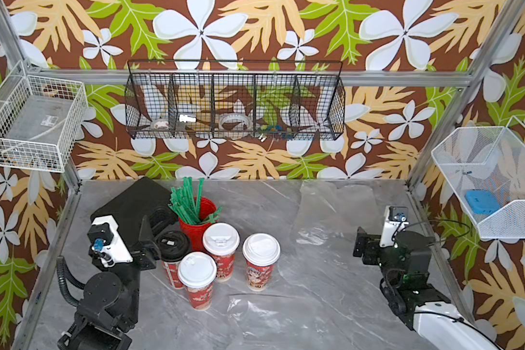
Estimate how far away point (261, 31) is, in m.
0.87
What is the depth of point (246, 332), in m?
0.87
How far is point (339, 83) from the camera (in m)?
0.92
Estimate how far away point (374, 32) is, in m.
0.87
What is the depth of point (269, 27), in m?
0.86
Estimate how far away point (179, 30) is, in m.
0.87
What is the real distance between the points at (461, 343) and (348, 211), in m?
0.61
